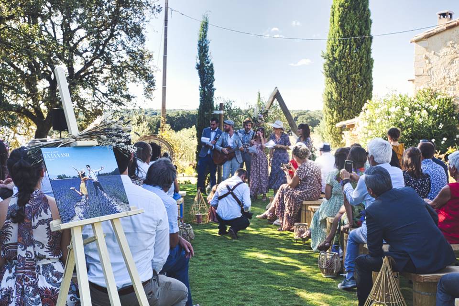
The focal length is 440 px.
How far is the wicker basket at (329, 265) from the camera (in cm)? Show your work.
Edge pixels: (330, 251), (330, 277)
True span ≈ 30.9 cm
Apparent span = 277 − 251 = 26 px
Distance from the camera = focal length × true span / apparent span = 440 × 30.9 / 26 = 522.9 cm
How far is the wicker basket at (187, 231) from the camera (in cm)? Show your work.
Edge pixels: (189, 223), (189, 241)
True span ≈ 25.4 cm
Apparent span = 241 − 223 = 18 px
Distance from the camera = focal length × true span / apparent span = 440 × 25.4 / 18 = 620.9 cm
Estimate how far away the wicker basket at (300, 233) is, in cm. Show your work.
Edge pixels: (302, 222), (302, 242)
True span ≈ 30.4 cm
Apparent span = 242 − 222 = 20 px
Distance from the camera = focal length × true span / apparent span = 440 × 30.4 / 20 = 668.8 cm
